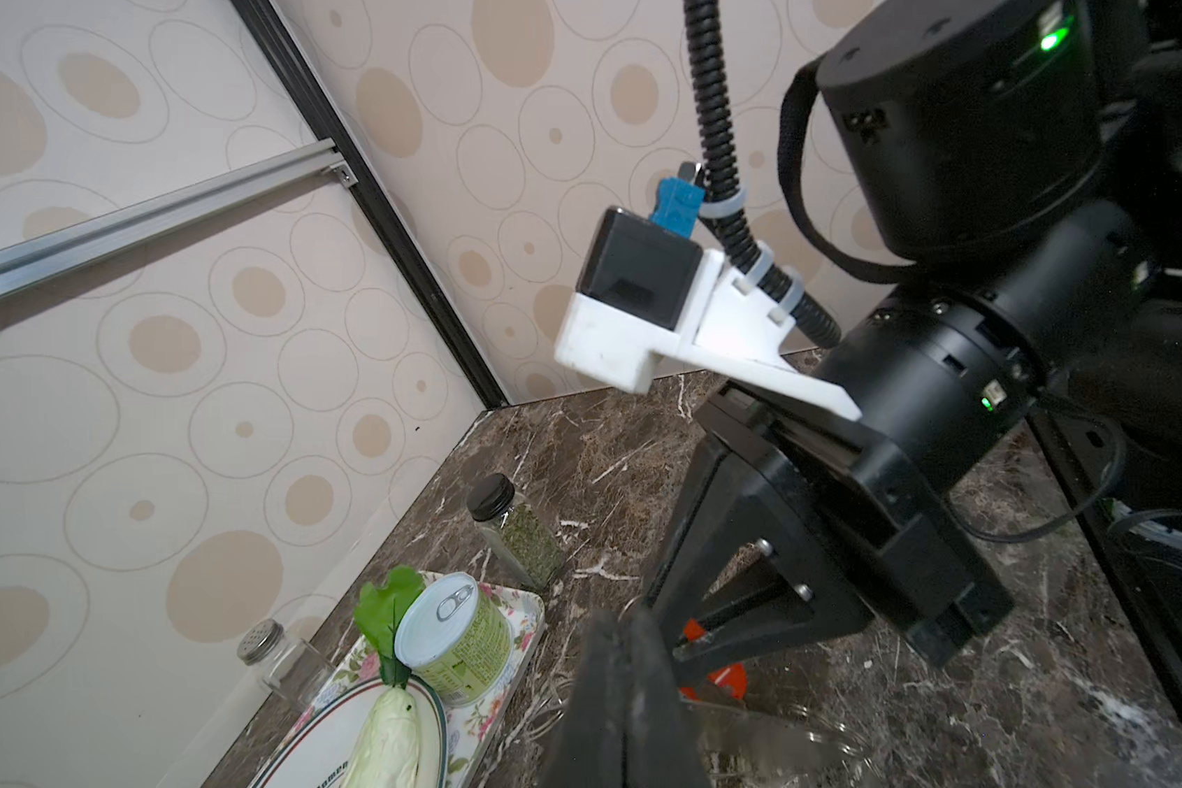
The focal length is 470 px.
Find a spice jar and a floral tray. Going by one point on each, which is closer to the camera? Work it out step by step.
Spice jar: at (516, 533), depth: about 42.1 cm
Floral tray: at (469, 719), depth: about 36.9 cm
Depths: 36.9 < 42.1
Closer to the camera: floral tray
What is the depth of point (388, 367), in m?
0.717
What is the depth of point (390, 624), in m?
0.385
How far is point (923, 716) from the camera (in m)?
0.262
